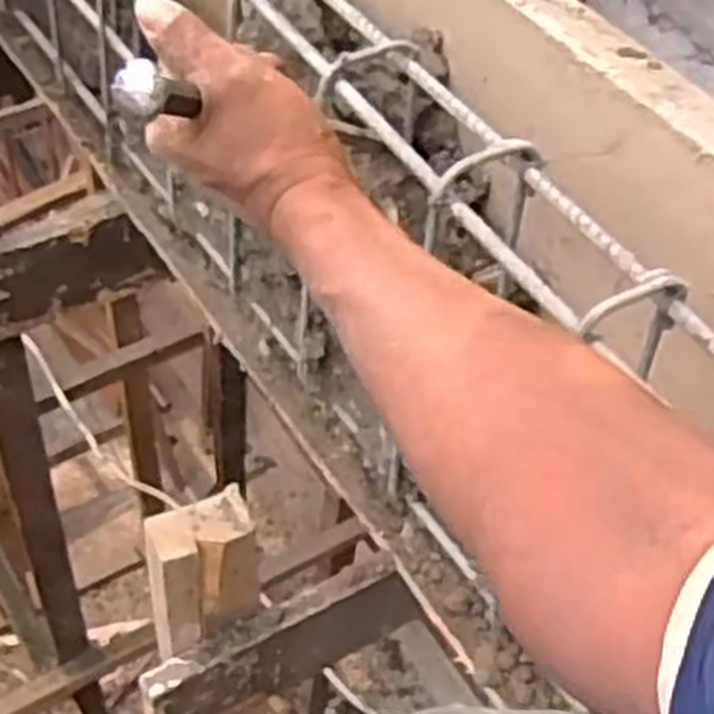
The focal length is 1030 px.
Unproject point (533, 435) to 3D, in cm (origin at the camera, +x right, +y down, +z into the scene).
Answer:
(5.2, 2.3, 30.3)

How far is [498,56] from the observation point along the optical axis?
799 millimetres

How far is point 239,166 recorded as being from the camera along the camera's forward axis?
435 mm

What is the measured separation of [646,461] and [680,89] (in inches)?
19.30

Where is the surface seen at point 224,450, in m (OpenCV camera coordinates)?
(-0.358, 0.251, 2.742)

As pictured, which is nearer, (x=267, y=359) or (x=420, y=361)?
(x=420, y=361)

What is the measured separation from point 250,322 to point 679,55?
1.080 metres

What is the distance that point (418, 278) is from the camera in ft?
1.267

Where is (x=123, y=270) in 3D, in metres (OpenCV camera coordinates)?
(-0.284, -0.105, 1.240)

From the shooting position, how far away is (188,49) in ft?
1.437

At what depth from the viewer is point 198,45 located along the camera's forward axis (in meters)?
0.435

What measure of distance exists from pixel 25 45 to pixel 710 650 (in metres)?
1.302

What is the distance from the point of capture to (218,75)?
16.83 inches

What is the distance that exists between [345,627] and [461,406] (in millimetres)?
652

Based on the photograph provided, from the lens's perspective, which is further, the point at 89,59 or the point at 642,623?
the point at 89,59

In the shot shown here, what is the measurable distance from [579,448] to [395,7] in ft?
2.206

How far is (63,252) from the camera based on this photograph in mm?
1169

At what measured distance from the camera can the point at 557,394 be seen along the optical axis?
318mm

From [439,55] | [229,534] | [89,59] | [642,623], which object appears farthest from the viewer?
[89,59]

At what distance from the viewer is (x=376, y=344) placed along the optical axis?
0.372 meters

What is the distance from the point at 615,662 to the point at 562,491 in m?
0.051

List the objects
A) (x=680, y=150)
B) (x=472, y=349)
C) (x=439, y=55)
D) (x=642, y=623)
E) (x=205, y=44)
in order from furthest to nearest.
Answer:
(x=439, y=55), (x=680, y=150), (x=205, y=44), (x=472, y=349), (x=642, y=623)
